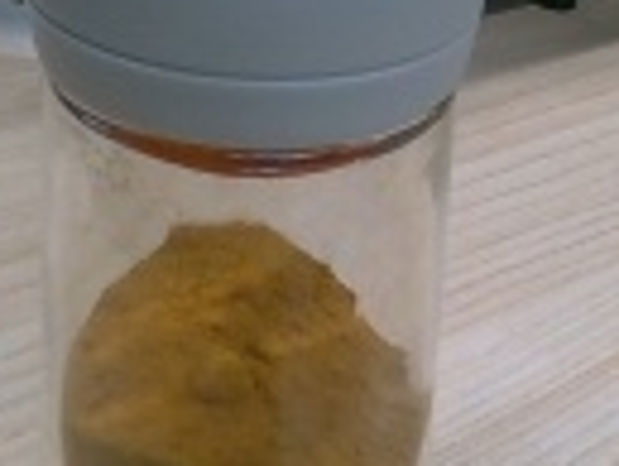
Operator: camera to the point at (112,26) distance pls
I need it in centimeters. Roughly is fine. Just the number.
Robot: 12
Operator: Could you work out the distance between the point at (554,122) and the point at (371,357)? I need it in centimeters. Roughly is fine. Just the number.
Robot: 23
Operator: The point at (391,391) — depth? I need it in centimeters. Roughly is fine. Just the number.
Robot: 16
